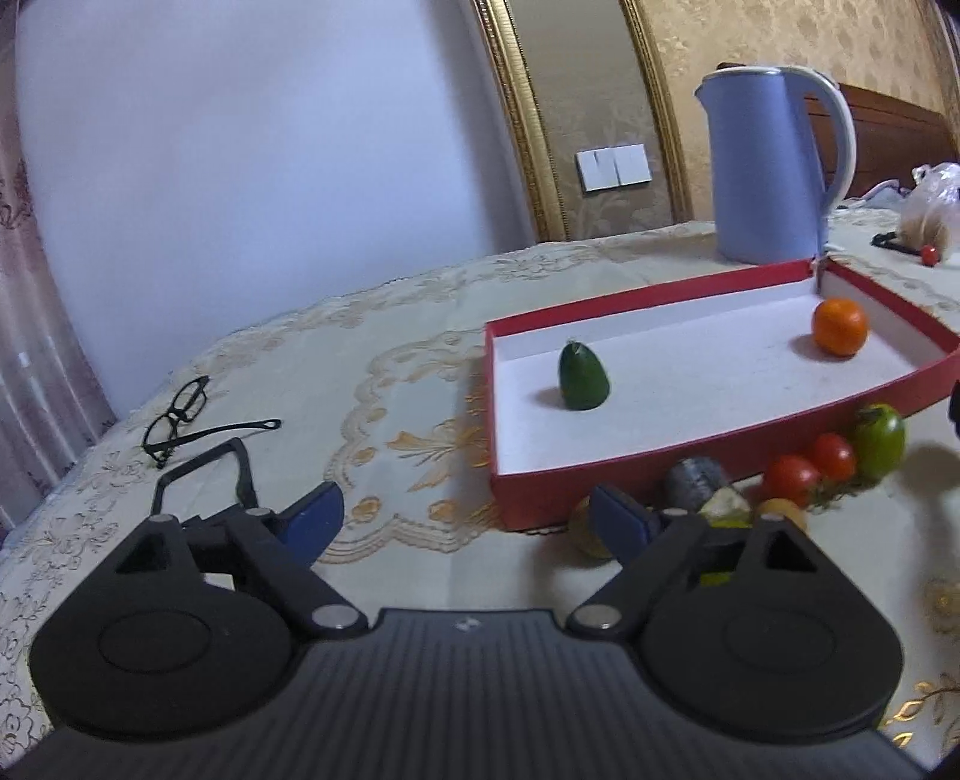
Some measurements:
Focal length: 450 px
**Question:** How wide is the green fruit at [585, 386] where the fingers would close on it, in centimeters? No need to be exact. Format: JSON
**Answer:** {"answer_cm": 3}

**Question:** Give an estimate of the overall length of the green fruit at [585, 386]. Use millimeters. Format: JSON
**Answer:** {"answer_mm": 43}

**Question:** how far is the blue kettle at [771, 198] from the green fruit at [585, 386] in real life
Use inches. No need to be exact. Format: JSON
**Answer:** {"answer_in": 14}

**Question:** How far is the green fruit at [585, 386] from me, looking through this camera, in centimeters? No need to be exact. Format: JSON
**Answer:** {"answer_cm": 26}

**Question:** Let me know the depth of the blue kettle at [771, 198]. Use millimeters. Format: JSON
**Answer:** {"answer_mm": 374}

